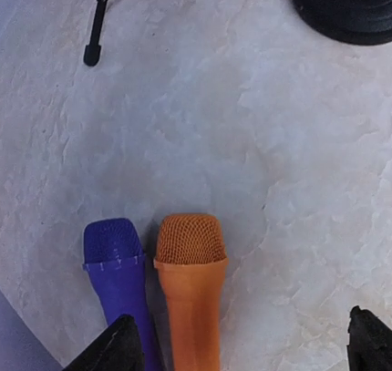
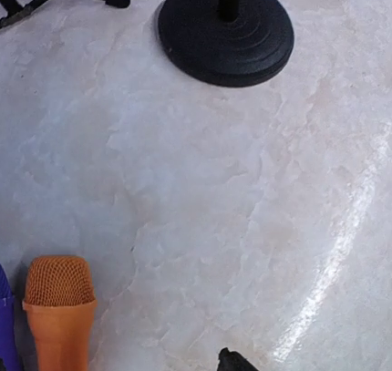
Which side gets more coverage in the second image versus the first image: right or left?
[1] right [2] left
1
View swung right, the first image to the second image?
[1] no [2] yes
2
